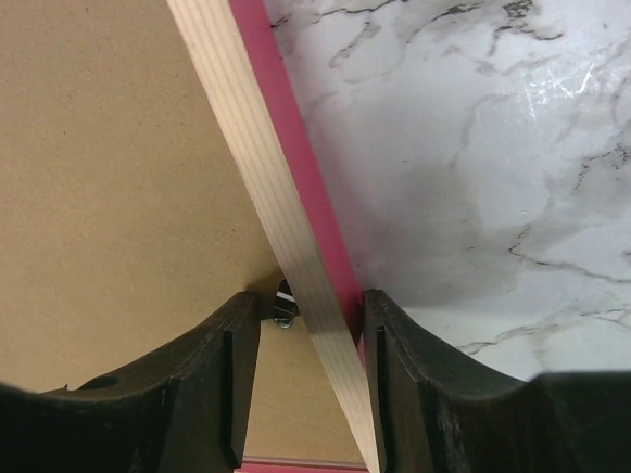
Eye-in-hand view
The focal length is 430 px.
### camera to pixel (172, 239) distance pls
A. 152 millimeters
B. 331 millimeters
A.

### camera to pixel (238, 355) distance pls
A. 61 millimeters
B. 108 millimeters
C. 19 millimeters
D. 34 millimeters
B.

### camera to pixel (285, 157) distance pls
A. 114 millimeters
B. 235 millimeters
A.

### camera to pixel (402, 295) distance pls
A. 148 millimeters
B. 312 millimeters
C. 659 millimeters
A.

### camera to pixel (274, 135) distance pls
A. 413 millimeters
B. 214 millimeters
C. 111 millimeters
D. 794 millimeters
C.

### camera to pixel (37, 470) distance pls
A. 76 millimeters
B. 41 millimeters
B.

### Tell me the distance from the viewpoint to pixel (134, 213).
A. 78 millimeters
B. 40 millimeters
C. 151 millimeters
C.

